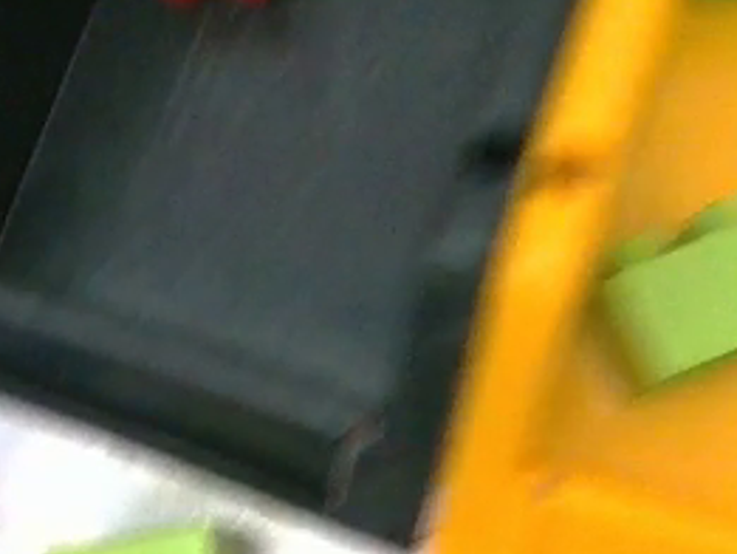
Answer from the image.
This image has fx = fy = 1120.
**What depth would a depth sensor at the camera report for the spot at x=650, y=317? Answer in a sentence.**
Its depth is about 19.3 cm.

**Please tell me whether the spot at x=549, y=479 or the spot at x=297, y=63 is farther from the camera. Answer in a sentence.**
The spot at x=297, y=63 is further away.

**Would you say the spot at x=580, y=190 or the spot at x=32, y=309 is farther from the camera? Tell me briefly.**
Probably the spot at x=32, y=309.

**quick q: the spot at x=681, y=425 farther from cam than the spot at x=520, y=162? (Y/N)**
Y

**Report the point-to-point distance between the spot at x=549, y=479 and the spot at x=297, y=63. Answer in a sentence.**
I get 11.3 cm.

